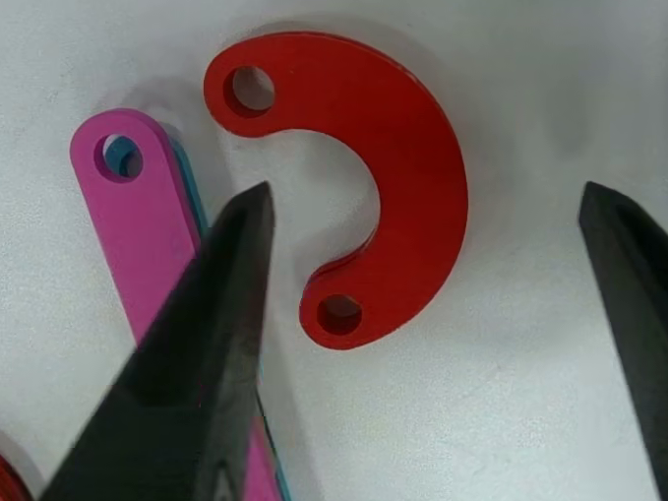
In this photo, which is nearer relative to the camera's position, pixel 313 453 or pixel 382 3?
pixel 382 3

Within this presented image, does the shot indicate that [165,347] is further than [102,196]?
No

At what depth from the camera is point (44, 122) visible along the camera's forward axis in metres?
0.14

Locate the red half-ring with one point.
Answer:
[423, 180]

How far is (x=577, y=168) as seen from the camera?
0.425 ft

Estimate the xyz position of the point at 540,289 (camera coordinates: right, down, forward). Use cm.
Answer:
(4.7, 0.9, 14.0)

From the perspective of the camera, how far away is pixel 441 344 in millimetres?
148

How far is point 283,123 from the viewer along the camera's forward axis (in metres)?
0.13

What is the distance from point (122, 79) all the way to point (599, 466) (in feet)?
0.47

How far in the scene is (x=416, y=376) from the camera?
0.498 ft

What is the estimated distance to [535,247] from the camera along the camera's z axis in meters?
0.14

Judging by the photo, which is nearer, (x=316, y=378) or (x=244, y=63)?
(x=244, y=63)

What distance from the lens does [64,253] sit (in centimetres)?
14.9

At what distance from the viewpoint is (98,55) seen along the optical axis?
0.13 m

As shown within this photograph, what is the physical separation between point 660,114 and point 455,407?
0.267 ft

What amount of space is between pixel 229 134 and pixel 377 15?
0.04 m

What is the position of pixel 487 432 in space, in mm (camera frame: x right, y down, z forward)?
(38, 45, 156)

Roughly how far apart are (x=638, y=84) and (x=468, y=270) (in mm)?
52
